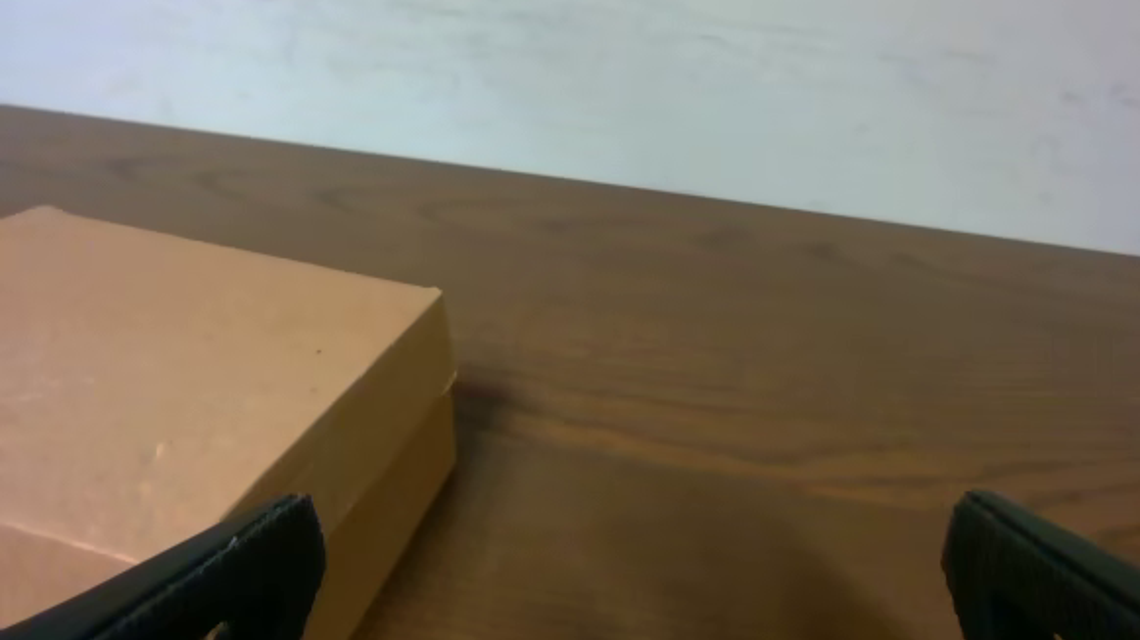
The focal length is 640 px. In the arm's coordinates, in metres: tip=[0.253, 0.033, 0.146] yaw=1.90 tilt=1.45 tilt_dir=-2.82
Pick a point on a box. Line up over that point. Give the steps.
Box: pixel (228, 376)
Spot straight below the gripper: below the image
Error right in the image ~ -0.119 m
Error up in the image ~ 0.091 m
Image right, in the arm's axes = (cos(yaw), sin(yaw)) = (cos(1.90), sin(1.90)) = (-0.323, 0.946)
Image up, in the arm's axes = (-sin(yaw), cos(yaw)) = (-0.946, -0.323)
Move = error right * image right + error up * image up = -0.119 * (-0.323, 0.946) + 0.091 * (-0.946, -0.323) = (-0.048, -0.142) m
New position = tip + move = (0.253, 0.033) + (-0.048, -0.142) = (0.205, -0.109) m
Distance to move = sqrt((-0.048)**2 + (-0.142)**2) = 0.150 m
Lined up to begin with (within 0.02 m)? 0.150 >= 0.02, so no
